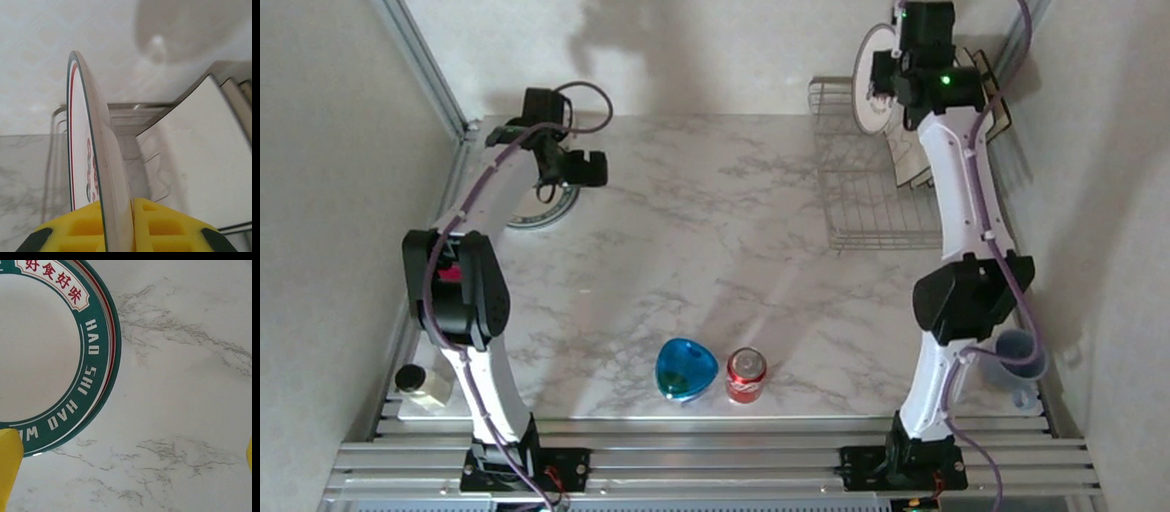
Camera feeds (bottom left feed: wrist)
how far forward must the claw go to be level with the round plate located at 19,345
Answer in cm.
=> 11.6 centimeters
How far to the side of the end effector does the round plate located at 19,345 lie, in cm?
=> Left by 10.5 centimeters
